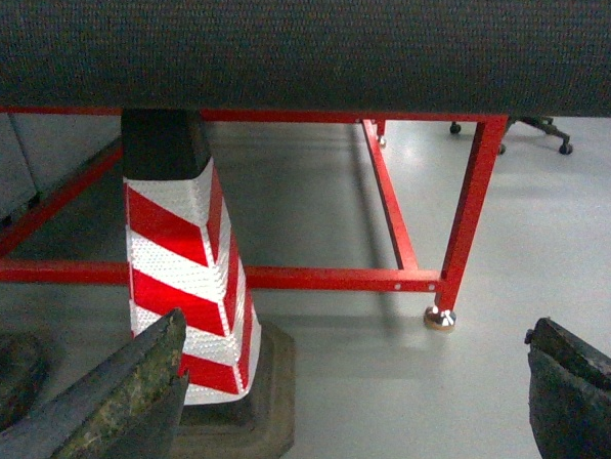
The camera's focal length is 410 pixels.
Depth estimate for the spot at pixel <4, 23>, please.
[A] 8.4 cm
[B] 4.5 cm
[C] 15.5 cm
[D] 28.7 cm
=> [C]
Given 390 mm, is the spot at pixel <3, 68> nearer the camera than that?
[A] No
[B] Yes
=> [B]
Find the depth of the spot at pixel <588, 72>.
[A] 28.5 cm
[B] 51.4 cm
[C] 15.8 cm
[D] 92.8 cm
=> [C]
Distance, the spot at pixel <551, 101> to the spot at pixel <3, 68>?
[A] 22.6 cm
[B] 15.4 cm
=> [A]
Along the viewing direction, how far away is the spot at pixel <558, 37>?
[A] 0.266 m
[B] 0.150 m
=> [B]
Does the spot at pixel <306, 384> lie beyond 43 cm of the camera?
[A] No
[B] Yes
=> [B]
